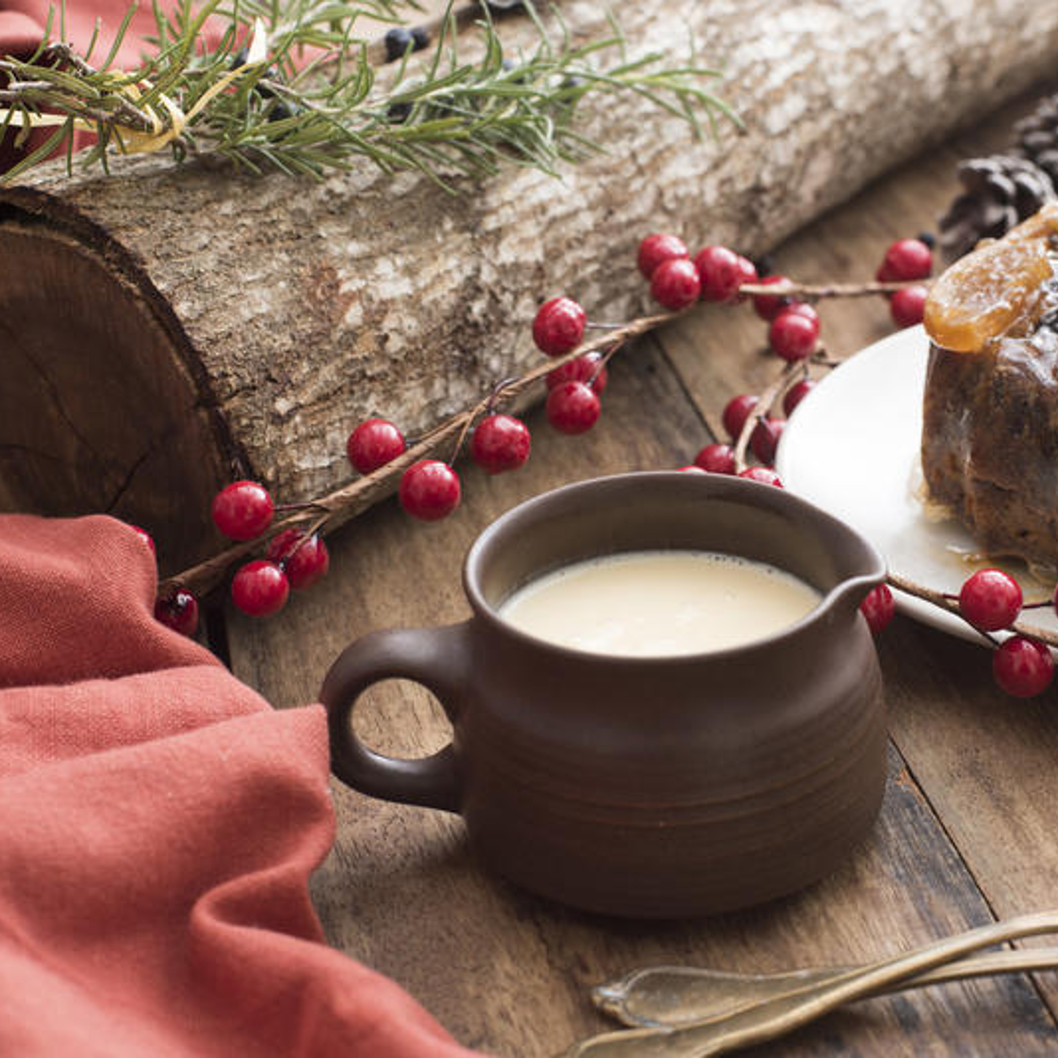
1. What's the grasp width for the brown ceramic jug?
approx. 4.6 inches
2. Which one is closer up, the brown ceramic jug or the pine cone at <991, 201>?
the brown ceramic jug
